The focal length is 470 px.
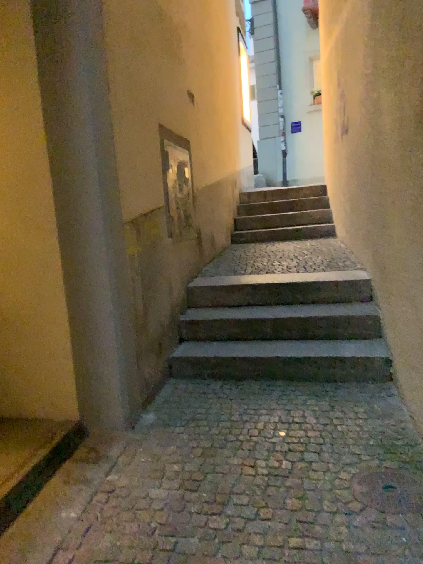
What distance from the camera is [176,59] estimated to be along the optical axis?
352 cm

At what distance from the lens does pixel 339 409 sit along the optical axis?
253cm

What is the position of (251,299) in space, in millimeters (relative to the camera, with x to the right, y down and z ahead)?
(313, 184, 3604)

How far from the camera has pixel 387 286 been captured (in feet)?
9.50

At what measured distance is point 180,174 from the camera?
3.54 metres

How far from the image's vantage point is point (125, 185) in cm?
246

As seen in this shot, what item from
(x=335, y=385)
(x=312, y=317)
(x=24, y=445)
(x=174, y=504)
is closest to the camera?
(x=174, y=504)

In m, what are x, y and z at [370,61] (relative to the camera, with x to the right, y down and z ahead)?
(1.03, -1.38, 3.01)

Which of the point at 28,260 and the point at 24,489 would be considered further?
the point at 28,260

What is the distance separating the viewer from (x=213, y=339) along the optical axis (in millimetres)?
3379

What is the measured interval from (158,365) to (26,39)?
1.91 meters

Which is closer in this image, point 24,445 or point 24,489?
point 24,489

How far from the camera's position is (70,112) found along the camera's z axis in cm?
222

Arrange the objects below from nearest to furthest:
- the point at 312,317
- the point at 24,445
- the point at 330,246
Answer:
the point at 24,445
the point at 312,317
the point at 330,246

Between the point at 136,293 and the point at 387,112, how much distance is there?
163 cm

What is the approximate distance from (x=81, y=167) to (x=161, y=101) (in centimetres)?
111

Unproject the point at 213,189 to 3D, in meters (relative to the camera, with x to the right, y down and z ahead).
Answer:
(0.03, -0.88, 4.77)

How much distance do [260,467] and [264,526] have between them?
38cm

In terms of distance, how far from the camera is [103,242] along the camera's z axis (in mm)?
2305

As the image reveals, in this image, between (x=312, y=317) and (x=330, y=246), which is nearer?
(x=312, y=317)

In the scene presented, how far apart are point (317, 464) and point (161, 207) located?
1.81 metres

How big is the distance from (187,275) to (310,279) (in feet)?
3.19

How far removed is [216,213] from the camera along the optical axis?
4930mm
